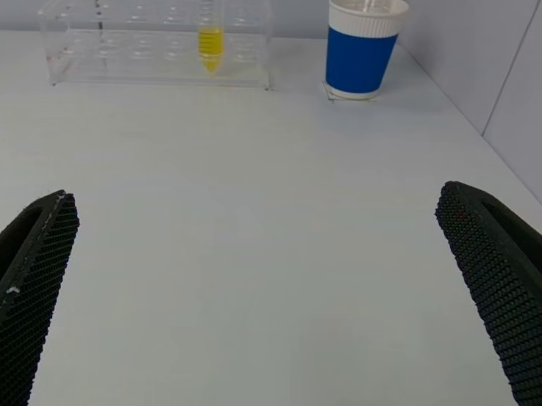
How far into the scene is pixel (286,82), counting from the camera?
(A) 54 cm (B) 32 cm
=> (A)
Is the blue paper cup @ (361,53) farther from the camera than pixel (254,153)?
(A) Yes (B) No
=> (A)
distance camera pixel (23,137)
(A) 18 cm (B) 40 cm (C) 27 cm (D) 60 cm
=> (B)
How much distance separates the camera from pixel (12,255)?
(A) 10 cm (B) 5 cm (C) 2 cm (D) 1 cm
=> (A)
